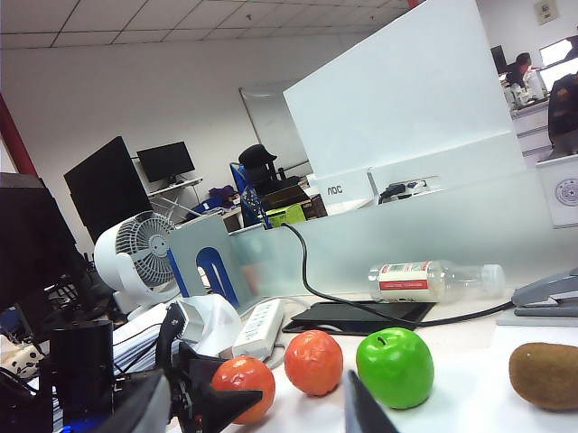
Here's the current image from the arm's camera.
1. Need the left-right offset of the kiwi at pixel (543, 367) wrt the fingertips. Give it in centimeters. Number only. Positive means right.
+21.7
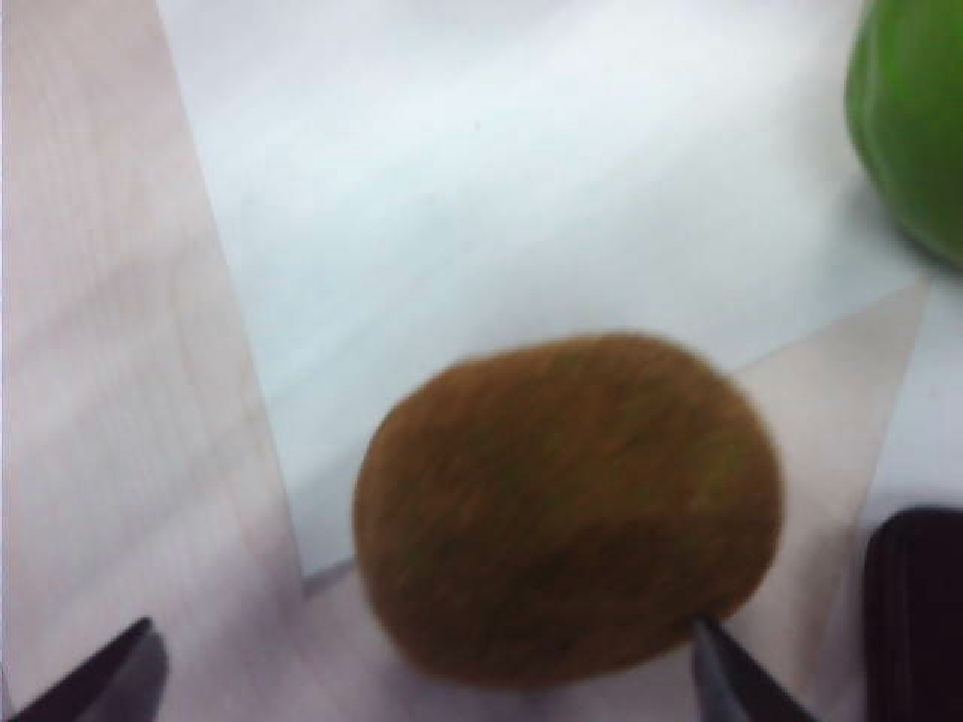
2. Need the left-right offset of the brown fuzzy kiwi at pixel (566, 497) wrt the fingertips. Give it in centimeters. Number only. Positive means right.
+1.9
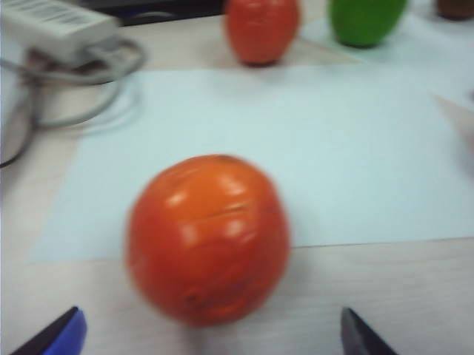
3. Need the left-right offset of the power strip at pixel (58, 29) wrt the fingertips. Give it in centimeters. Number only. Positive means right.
-16.3
